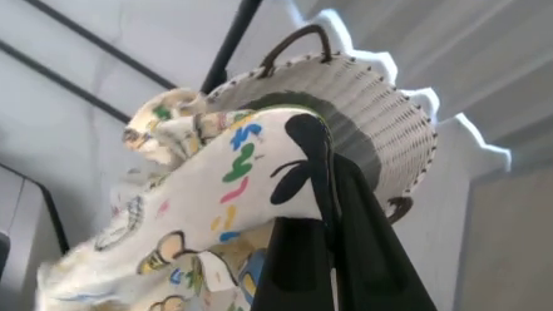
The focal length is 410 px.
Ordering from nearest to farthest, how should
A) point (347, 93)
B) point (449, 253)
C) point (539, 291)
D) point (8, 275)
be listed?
point (8, 275), point (347, 93), point (539, 291), point (449, 253)

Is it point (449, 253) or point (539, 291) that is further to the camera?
point (449, 253)

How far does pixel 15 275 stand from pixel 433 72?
4.151ft

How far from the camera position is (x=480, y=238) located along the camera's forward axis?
1.282 metres

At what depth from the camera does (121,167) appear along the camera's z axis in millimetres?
965

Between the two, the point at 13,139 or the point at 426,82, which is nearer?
the point at 13,139

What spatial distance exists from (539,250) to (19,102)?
4.633 feet

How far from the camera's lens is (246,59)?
1215 millimetres

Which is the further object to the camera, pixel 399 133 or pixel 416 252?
pixel 416 252

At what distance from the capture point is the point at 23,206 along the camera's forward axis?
65.2cm

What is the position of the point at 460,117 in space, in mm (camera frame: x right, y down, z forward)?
(681, -142, 1469)

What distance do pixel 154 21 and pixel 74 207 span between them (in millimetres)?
548

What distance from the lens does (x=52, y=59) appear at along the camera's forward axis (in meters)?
0.980

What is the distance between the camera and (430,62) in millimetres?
1309

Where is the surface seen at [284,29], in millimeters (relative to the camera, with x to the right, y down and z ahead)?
(24, -405, 1312)

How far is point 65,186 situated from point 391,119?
736mm

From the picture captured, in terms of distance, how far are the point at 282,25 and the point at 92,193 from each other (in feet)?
2.545

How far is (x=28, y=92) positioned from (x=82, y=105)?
0.115 m

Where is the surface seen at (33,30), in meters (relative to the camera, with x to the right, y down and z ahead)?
(-0.583, -0.299, 0.983)

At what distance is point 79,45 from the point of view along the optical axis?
1016 mm

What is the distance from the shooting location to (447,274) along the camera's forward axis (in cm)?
127.5

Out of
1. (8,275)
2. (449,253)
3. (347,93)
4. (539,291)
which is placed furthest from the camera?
(449,253)

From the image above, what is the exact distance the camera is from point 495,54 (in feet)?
3.924
